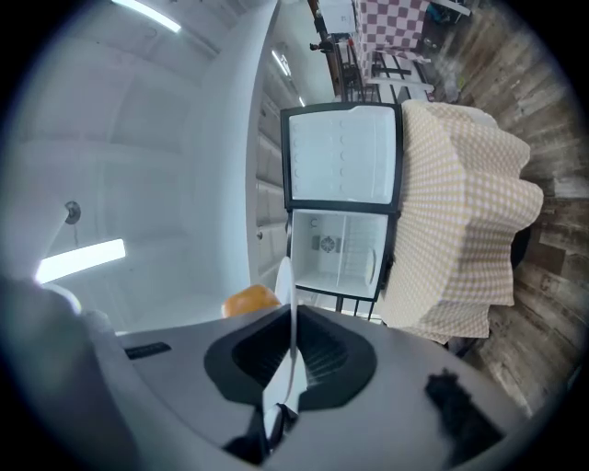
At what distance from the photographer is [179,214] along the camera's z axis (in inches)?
85.59

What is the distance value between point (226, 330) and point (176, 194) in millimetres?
3042

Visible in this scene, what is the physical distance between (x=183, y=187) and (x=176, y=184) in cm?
14.9

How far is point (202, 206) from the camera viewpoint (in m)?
2.011

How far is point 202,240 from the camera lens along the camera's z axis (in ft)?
6.976

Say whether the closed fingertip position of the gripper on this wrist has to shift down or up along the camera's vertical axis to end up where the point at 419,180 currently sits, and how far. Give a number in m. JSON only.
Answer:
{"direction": "up", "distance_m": 0.221}

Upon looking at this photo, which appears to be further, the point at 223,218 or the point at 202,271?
the point at 202,271

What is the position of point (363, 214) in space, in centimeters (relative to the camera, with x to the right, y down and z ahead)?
(28.3, -8.5, 53.9)

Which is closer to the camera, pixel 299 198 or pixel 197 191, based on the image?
pixel 299 198

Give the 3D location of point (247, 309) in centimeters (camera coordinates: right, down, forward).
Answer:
(-4.4, 6.7, 11.3)

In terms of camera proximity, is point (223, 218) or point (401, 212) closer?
point (401, 212)

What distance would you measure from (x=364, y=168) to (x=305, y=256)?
0.573 meters

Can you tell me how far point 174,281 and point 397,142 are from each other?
344.7cm

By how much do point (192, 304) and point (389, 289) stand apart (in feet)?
11.097

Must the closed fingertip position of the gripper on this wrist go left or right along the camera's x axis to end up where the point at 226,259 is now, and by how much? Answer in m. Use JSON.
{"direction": "left", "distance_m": 1.049}

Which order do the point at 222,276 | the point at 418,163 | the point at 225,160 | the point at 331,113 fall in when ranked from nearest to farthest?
the point at 418,163 → the point at 331,113 → the point at 225,160 → the point at 222,276

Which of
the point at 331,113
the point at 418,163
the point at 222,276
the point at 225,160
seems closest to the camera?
the point at 418,163

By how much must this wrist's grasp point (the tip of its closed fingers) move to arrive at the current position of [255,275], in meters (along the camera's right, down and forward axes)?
(-0.592, 0.545, 1.871)

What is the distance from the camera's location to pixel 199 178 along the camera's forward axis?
1.951 m

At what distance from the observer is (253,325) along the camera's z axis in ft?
0.233

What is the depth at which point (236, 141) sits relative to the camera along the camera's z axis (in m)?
1.598

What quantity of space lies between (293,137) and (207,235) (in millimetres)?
2183

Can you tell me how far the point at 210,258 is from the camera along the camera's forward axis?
7.019 ft

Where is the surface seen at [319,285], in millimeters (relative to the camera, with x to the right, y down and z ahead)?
(123, 257, 682)

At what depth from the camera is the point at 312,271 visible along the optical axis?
2.765 ft

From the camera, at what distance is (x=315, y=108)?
1.332 ft

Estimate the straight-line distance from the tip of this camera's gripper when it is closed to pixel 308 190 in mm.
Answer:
495
